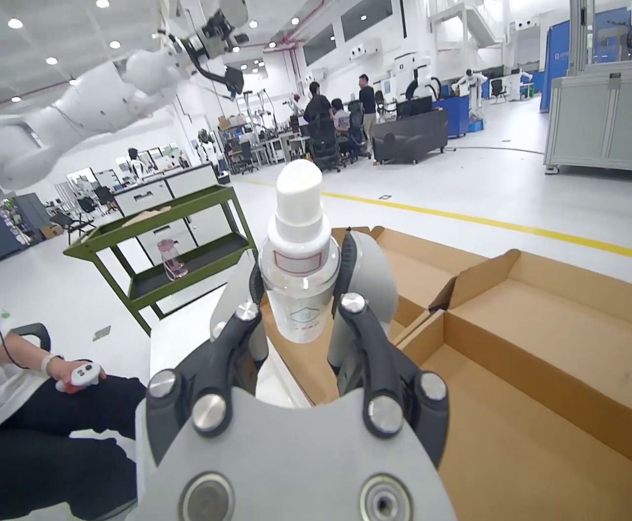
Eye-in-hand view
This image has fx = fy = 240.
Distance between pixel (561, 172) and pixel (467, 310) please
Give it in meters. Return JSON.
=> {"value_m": 2.538}
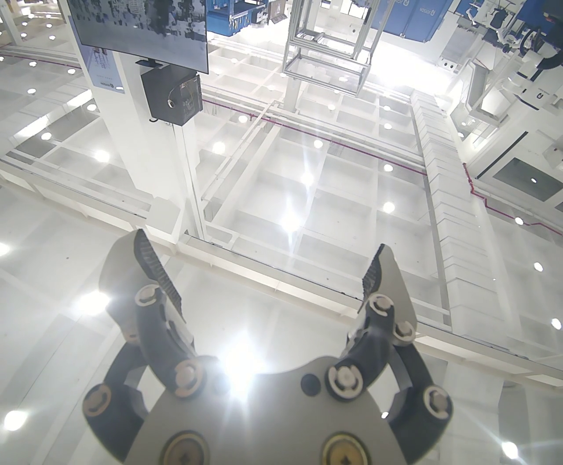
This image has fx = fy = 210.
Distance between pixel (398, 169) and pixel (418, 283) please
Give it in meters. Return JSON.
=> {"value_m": 2.608}
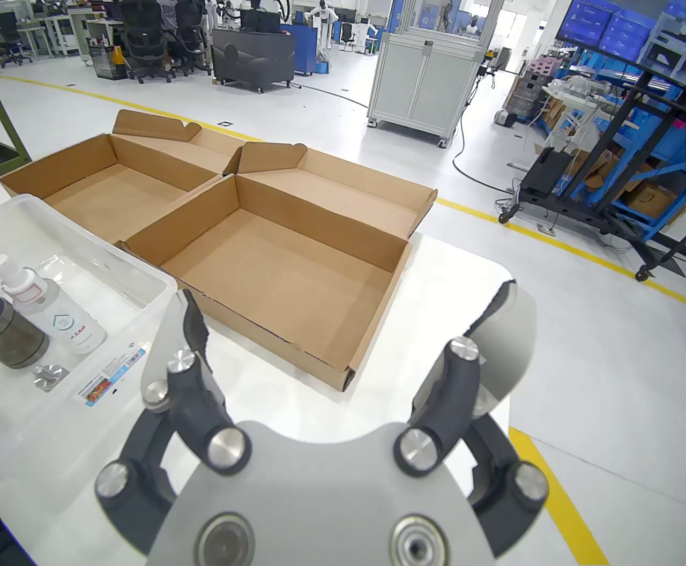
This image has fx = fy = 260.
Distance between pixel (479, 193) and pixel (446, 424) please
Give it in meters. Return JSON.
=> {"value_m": 2.135}
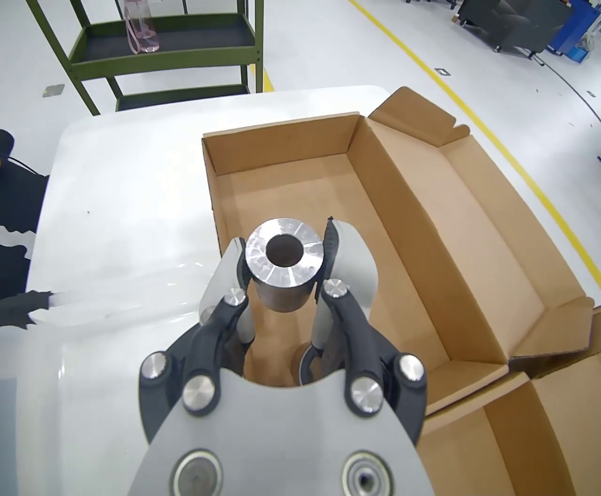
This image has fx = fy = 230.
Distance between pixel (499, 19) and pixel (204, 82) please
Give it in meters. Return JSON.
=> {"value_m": 2.782}
